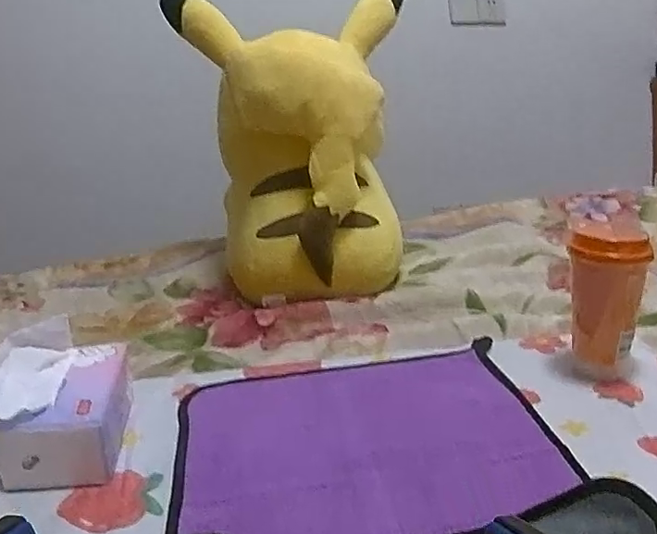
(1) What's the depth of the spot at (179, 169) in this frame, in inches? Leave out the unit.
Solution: 72.3
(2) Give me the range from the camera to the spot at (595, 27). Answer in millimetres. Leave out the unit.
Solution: 1917
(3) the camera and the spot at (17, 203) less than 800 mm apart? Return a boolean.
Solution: false
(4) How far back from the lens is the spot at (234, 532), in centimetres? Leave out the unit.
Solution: 42.2
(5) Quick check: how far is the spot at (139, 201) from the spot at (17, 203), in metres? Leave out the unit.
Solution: 0.349
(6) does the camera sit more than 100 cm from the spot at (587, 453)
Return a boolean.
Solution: false
